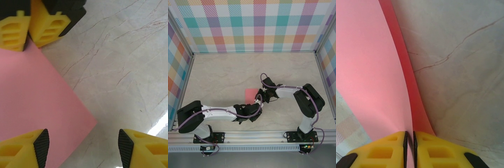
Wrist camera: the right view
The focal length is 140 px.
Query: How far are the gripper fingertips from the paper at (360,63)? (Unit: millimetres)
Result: 60 mm.
